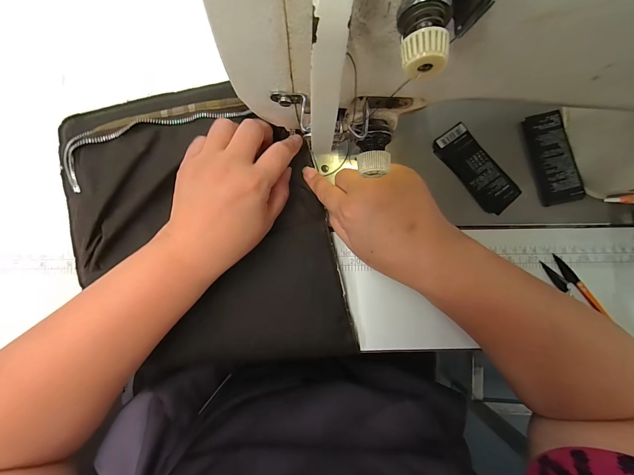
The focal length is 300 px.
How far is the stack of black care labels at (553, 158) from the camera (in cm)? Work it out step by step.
Opposite edges: (540, 113), (565, 203)
True span ≈ 9.4 cm
Span in the image = √((565 − 540)² + (203 − 113)²) = 93 px
Depth = focal length × true span / span in the image = 300 × 9.4 / 93 = 30.3 cm
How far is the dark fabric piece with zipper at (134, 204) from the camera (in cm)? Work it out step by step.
Opposite edges: (168, 92), (234, 360)
True span ≈ 27.7 cm
Span in the image = √((234 − 168)² + (360 − 92)²) = 276 px
Depth = focal length × true span / span in the image = 300 × 27.7 / 276 = 30.1 cm
